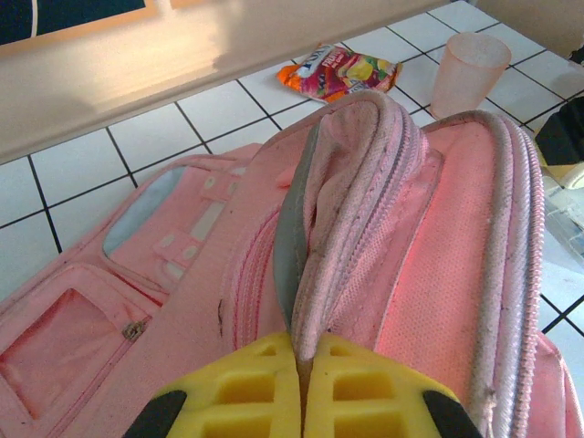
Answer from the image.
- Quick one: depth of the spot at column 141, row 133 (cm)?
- 48.2 centimetres
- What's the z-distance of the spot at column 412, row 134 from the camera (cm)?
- 10.4 centimetres
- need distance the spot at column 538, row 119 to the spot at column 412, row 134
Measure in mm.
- 535 millimetres
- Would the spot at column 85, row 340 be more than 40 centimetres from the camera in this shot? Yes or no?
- no
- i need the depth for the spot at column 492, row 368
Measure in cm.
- 7.8 centimetres
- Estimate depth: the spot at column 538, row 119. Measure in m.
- 0.513 metres
